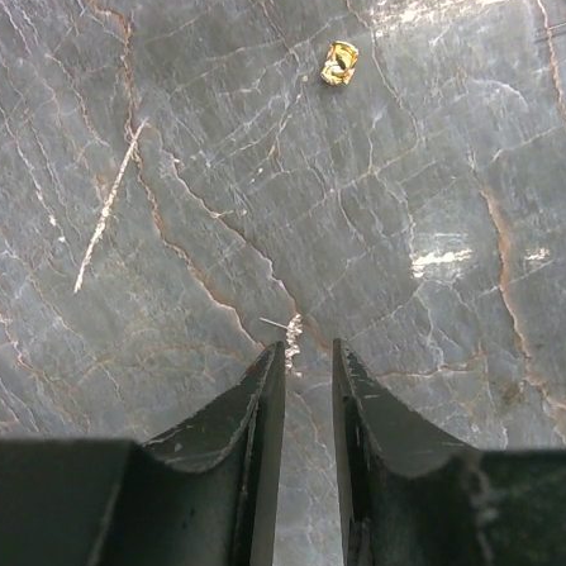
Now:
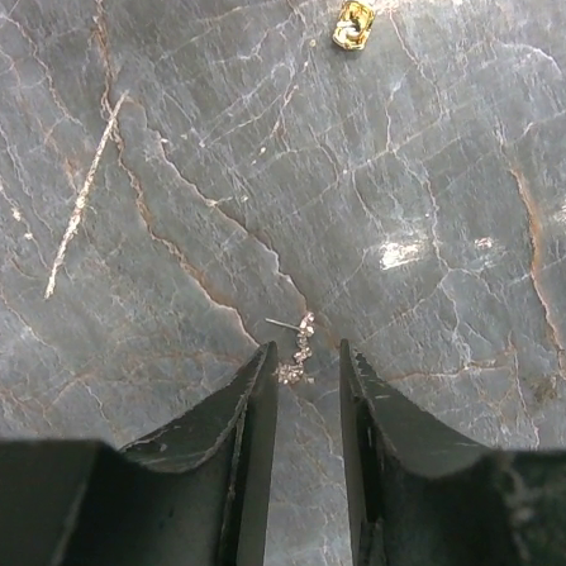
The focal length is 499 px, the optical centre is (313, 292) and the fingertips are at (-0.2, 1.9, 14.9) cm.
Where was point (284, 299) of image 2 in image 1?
[276, 301]
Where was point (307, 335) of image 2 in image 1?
[295, 334]
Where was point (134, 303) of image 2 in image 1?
[148, 300]
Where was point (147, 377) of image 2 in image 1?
[157, 365]
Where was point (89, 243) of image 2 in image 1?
[111, 247]
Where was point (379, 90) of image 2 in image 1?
[362, 119]
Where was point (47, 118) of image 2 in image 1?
[80, 140]
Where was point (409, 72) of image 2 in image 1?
[389, 104]
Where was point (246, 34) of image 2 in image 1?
[247, 71]
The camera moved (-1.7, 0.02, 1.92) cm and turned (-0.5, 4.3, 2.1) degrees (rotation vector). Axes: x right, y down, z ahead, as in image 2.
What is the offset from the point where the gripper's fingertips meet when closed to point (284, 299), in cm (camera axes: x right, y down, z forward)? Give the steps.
Match in image 1: (276, 301)
Lens distortion: small
With the camera's turn undone = (276, 301) rotated by (0.5, -4.3, -2.1) degrees = (238, 299)
Disparity in x = 238 - 284 = -46 px
Pixels from centre = 238 - 313 = -75 px
Depth = (focal length * move right - pixels from centre * move ahead) / disparity = (499 * (-1.7) - (-75) * 1.92) / (-46) = (-848.3 - (-144)) / (-46) = -704.3 / (-46) = 15.3 cm
Right of the camera = (x - centre x) * depth / focal length = (284 - 313) * 15.3 / 499 = -0.9 cm
Down from the camera = (y - centre y) * depth / focal length = (299 - 292) * 15.3 / 499 = 0.2 cm
Offset = (right, down, depth) - fingertips = (-0.9, 0.2, 15.3) - (-0.2, 1.9, 14.9) = (-0.7, -1.7, 0.4) cm
Is that point where the fingertips would close? maybe
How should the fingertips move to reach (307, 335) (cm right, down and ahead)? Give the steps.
Match in image 1: (295, 334)
Lens distortion: small
With the camera's turn undone = (295, 334) rotated by (0.5, -4.3, -2.1) degrees = (259, 331)
Disparity in x = 259 - 307 = -48 px
Pixels from centre = 259 - 313 = -54 px
Depth = (focal length * move right - pixels from centre * move ahead) / disparity = (499 * (-1.7) - (-54) * 1.92) / (-48) = (-848.3 - (-103.68)) / (-48) = -744.62 / (-48) = 15.5 cm
Right of the camera = (x - centre x) * depth / focal length = (307 - 313) * 15.5 / 499 = -0.2 cm
Down from the camera = (y - centre y) * depth / focal length = (335 - 292) * 15.5 / 499 = 1.3 cm
Offset = (right, down, depth) - fingertips = (-0.2, 1.3, 15.5) - (-0.2, 1.9, 14.9) = (0.0, -0.6, 0.6) cm
Is that point where the fingertips would close? maybe
